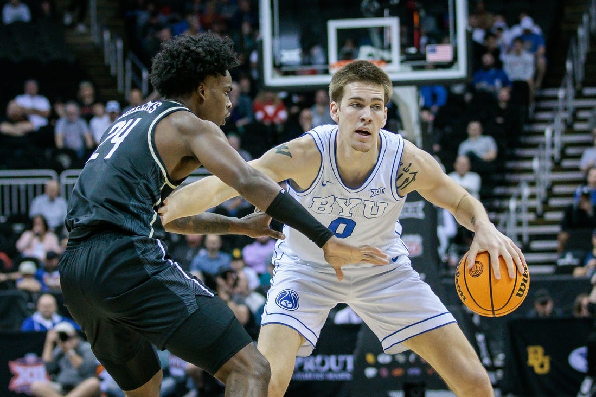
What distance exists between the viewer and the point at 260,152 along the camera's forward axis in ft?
44.0

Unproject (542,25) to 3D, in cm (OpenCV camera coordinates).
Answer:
(563, -397, 1836)

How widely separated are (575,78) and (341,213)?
12.8 m

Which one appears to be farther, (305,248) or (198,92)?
(305,248)

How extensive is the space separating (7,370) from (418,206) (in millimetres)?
5066

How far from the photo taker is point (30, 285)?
1069cm

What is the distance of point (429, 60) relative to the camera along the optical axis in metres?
9.88

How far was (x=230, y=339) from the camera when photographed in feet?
12.5

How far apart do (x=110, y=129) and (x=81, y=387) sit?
5.40 m

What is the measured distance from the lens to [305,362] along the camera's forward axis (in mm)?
9180

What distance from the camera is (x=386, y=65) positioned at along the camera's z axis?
9906 mm

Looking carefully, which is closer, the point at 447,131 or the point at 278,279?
the point at 278,279

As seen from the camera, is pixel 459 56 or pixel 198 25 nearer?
pixel 459 56

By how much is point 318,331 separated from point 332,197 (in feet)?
2.79

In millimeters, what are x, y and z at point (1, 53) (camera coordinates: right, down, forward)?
(-6111, -2994, 16469)

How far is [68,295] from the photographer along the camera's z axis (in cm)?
392

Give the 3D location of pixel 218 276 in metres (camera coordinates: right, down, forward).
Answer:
(-1.02, 1.00, 10.23)

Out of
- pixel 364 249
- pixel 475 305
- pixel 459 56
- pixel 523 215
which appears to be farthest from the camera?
pixel 523 215

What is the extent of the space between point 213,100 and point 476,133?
992 cm

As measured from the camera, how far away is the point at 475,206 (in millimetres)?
5016

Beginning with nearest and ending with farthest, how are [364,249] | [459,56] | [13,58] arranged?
[364,249]
[459,56]
[13,58]

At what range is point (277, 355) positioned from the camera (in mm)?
4766

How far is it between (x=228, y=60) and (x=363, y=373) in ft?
18.0
